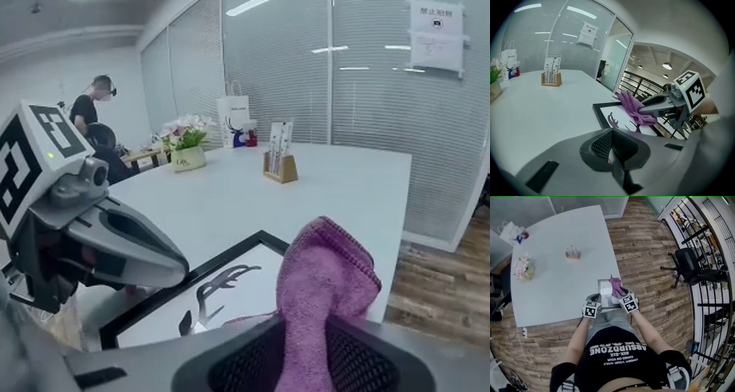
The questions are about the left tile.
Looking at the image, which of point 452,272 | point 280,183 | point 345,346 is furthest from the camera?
point 452,272

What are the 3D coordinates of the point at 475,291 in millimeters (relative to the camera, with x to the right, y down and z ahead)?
(1384, 549, 475)

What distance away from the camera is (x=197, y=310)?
0.14 m

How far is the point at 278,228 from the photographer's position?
252 millimetres

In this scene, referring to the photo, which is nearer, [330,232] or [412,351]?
[412,351]

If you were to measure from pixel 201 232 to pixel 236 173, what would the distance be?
0.30 m

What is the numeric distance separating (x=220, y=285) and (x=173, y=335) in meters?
0.06

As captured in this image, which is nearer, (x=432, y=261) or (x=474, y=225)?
(x=432, y=261)

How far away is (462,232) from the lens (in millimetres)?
729

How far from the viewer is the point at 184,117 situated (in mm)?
679

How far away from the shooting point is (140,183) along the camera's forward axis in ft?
2.24

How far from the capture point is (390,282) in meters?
0.12

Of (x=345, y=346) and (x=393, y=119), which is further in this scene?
(x=393, y=119)

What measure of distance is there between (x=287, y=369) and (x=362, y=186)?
1.219 feet

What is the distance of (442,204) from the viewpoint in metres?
0.82

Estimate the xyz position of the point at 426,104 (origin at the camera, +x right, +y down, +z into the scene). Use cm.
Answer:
(104.0, -64.0, 76.8)

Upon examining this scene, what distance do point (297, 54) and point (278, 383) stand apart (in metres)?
1.77

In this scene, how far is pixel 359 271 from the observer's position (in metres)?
0.10

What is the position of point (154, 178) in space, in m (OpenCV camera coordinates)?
(-0.338, -0.069, 0.716)

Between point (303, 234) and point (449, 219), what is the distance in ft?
4.99

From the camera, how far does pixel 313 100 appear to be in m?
1.34

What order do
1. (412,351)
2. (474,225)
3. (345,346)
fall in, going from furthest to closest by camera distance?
1. (474,225)
2. (345,346)
3. (412,351)

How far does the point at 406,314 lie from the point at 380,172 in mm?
822
